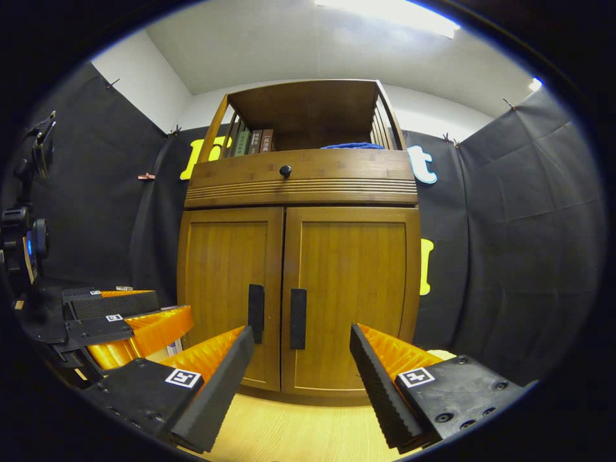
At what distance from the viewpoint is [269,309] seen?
397mm

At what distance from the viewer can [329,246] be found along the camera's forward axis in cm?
40.1

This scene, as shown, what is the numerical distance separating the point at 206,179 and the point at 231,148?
0.360 m

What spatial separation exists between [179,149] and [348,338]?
1.315 meters

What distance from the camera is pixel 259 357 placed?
38.0 centimetres

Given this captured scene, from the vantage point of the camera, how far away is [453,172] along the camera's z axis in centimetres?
97.8

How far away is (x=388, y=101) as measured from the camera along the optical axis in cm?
49.3

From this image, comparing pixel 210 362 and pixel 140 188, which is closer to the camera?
pixel 210 362

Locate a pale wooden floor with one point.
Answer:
(299,430)

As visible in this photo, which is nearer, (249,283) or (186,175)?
(249,283)

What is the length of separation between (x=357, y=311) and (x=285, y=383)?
278 mm

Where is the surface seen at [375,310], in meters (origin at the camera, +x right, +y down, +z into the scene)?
(0.135, 0.176, 0.362)

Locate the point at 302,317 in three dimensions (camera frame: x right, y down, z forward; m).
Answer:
(-0.009, 0.184, 0.352)

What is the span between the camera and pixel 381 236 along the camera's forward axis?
38.8 centimetres

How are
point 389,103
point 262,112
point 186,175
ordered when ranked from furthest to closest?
point 186,175, point 262,112, point 389,103

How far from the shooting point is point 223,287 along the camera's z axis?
41.7 cm

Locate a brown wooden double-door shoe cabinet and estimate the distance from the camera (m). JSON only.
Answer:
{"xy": [299, 282], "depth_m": 0.396}

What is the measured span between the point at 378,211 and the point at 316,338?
322 millimetres

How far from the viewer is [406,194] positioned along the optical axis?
0.397 metres
